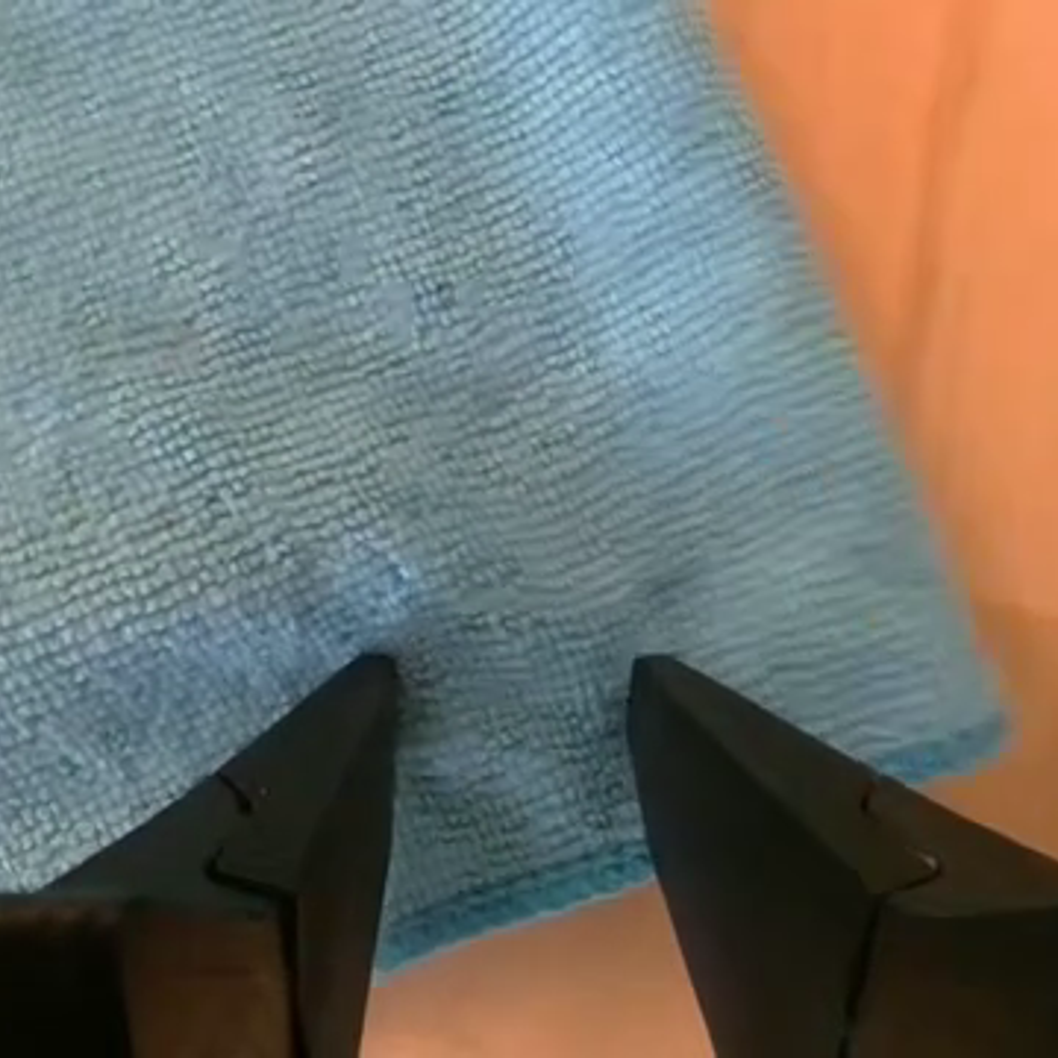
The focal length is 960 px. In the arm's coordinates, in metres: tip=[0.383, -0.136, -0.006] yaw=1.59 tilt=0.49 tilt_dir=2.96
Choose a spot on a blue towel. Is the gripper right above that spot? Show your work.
Blue towel: pixel (124, 354)
Where the gripper would land: (527, 703)
Error right in the picture ≈ -0.047 m
Error up in the picture ≈ 0.040 m
Picture right, in the arm's axes = (cos(yaw), sin(yaw)) = (cos(1.59), sin(1.59)) = (-0.019, 1.000)
Picture up, in the arm's axes = (-sin(yaw), cos(yaw)) = (-1.000, -0.019)
Move = error right × picture right + error up × picture up = -0.047 × (-0.019, 1.000) + 0.040 × (-1.000, -0.019) = (-0.039, -0.048) m
Target = tip + move = (0.383, -0.136) + (-0.039, -0.048) = (0.344, -0.184) m
Length of the move = √((-0.039)² + (-0.048)²) = 0.062 m
Lined up (within 0.02 m)? 0.062 ≥ 0.02, so no
